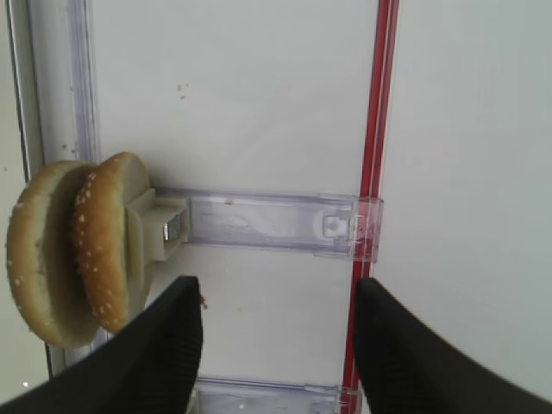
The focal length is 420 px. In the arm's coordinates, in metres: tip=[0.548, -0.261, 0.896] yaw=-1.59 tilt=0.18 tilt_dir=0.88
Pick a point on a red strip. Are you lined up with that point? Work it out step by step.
Red strip: pixel (378, 85)
Going straight down, the gripper lands at: (307, 193)
Error right in the picture ≈ 0.036 m
Error up in the picture ≈ 0.061 m
Picture right, in the arm's axes = (cos(yaw), sin(yaw)) = (cos(-1.59), sin(-1.59)) = (-0.019, -1.000)
Picture up, in the arm's axes = (-sin(yaw), cos(yaw)) = (1.000, -0.019)
Move = error right · picture right + error up · picture up = 0.036 · (-0.019, -1.000) + 0.061 · (1.000, -0.019) = (0.060, -0.037) m
New position = tip + move = (0.548, -0.261) + (0.060, -0.037) = (0.608, -0.298) m
Length of the move = √(0.060² + (-0.037)²) = 0.070 m
Lined up (within 0.02 m)? 0.070 ≥ 0.02, so no
